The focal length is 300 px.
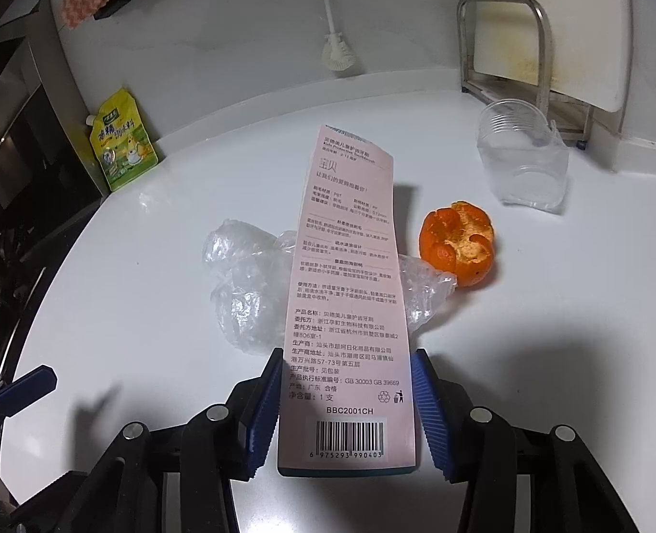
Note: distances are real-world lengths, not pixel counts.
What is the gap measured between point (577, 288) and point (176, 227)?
13.28 inches

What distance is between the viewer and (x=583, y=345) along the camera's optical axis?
0.350 ft

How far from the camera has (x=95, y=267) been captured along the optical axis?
0.28 meters

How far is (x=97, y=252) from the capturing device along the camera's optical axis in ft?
0.99

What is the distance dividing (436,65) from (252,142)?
31.2 cm

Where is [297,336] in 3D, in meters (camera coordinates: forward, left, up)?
(0.116, 0.013, -0.028)

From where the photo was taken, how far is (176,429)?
0.07 meters

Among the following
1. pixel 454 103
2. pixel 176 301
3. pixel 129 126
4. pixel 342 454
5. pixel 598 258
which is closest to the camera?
pixel 342 454

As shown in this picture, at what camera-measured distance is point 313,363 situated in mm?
111

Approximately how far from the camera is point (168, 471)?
6.0 cm

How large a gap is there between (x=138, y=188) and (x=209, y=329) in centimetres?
37.6

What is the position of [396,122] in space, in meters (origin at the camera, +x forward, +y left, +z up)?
(0.321, -0.079, 0.177)

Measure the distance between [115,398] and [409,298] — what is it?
8.03 inches

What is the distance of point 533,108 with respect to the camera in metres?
0.18

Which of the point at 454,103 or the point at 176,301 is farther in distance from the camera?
the point at 454,103

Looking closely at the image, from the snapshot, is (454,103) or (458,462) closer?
(458,462)

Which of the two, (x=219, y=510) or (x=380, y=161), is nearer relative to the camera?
(x=219, y=510)

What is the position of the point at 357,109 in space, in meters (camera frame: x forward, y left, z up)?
(0.381, -0.039, 0.227)

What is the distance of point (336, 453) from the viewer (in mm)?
93

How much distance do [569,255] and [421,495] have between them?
0.551 feet

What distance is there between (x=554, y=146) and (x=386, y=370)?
207mm

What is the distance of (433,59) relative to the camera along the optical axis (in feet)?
1.19

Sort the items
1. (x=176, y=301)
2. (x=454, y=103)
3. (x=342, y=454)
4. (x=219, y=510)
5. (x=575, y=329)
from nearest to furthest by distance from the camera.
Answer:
(x=219, y=510), (x=342, y=454), (x=575, y=329), (x=176, y=301), (x=454, y=103)
